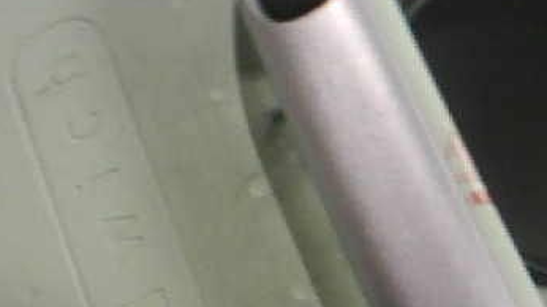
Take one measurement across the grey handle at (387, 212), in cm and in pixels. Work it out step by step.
Actual span ≈ 2.0 cm
Edges: (339, 234), (455, 183)
Apparent span = √((455 - 339)² + (234 - 183)²) = 127 px
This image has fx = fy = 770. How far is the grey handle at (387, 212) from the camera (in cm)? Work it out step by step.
Depth = focal length × actual span / apparent span = 770 × 2.0 / 127 = 12.1 cm
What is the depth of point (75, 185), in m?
0.168
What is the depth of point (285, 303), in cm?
15.5
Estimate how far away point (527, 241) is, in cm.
30.9
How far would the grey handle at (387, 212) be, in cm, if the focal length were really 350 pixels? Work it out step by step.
Depth = focal length × actual span / apparent span = 350 × 2.0 / 127 = 5.5 cm
